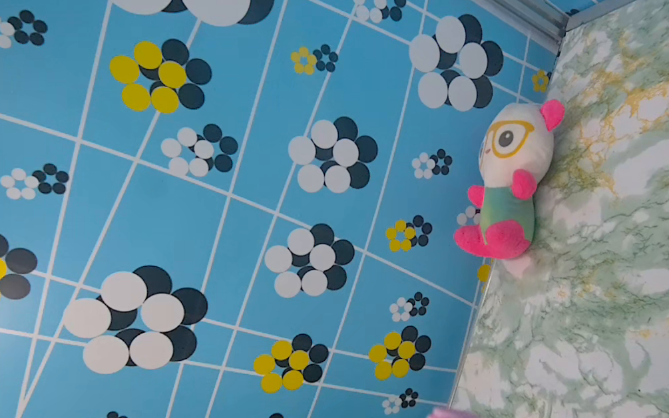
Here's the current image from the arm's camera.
Say which is nearer to the lens: the spot at pixel column 499, row 202 or the spot at pixel column 480, row 133.
the spot at pixel column 499, row 202
If I drew a straight line from the spot at pixel column 499, row 202 to the spot at pixel column 480, row 133, how long would it be (inches)?
6.9 inches
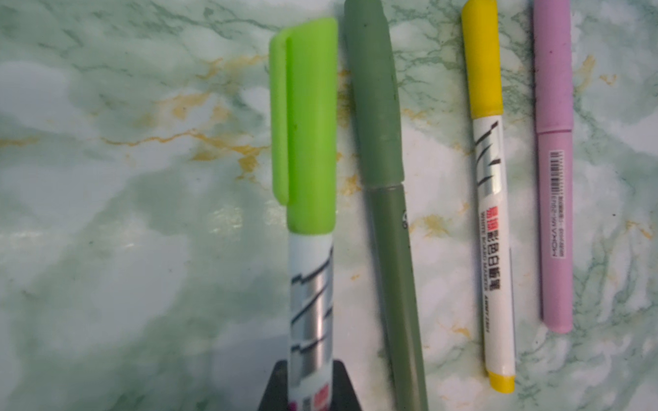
If I drew a straight line from the spot at pixel column 28, row 311 to the spot at pixel column 629, row 398, how long would it be (inches)?
10.2 inches
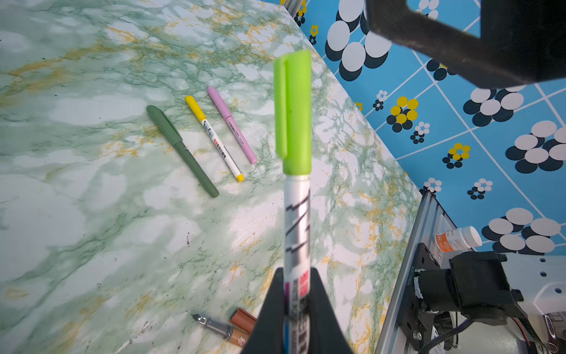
If I drew a straight line from the spot at pixel column 241, row 22 to the spot at pixel column 200, row 192, how long would it be (inches)?
15.9 inches
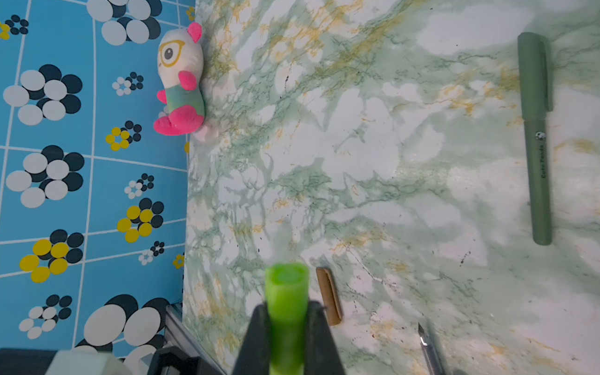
If I drew a straight line from the spot at pixel column 583, row 160 to the spot at pixel column 143, row 167, how long would it be (inches)?
27.7 inches
